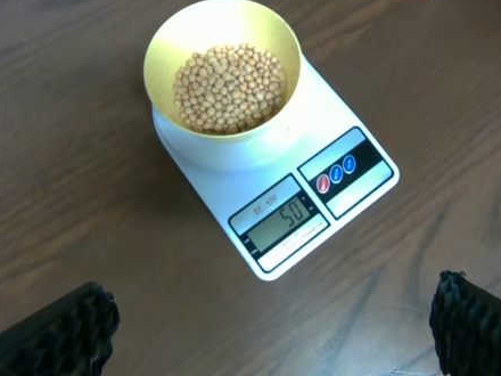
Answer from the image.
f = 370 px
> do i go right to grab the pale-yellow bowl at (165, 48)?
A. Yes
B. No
B. No
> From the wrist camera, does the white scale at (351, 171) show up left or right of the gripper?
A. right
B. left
A. right
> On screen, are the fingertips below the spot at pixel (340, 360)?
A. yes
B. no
B. no
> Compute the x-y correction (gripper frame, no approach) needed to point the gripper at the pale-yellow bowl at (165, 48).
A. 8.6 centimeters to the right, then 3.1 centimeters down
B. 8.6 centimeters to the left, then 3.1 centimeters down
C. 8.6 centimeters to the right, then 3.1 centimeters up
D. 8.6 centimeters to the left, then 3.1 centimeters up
D. 8.6 centimeters to the left, then 3.1 centimeters up
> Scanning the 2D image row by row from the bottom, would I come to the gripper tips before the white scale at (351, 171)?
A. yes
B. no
A. yes
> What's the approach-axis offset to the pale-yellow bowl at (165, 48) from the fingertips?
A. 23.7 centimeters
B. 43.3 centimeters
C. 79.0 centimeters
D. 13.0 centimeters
A. 23.7 centimeters
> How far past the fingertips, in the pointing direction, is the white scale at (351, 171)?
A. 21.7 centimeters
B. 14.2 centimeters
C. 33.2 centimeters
A. 21.7 centimeters
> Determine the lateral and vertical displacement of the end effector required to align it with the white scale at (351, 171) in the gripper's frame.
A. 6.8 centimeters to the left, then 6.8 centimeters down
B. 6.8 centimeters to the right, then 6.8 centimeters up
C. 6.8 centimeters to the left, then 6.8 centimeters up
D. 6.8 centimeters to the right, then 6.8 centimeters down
D. 6.8 centimeters to the right, then 6.8 centimeters down
